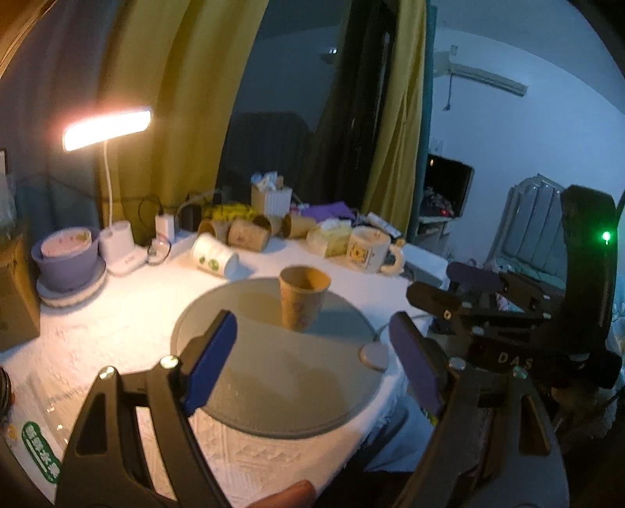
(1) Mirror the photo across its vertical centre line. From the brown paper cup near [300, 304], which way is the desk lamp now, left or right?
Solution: Right.
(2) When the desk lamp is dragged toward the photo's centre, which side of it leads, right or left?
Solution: Right.
